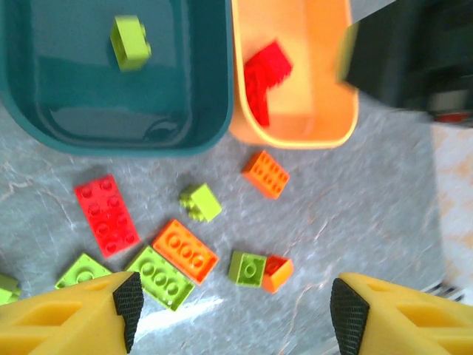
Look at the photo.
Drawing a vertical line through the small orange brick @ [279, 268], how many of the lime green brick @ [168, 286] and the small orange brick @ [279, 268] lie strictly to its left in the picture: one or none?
one
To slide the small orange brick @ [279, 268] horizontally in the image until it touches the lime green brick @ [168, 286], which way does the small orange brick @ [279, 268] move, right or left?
left
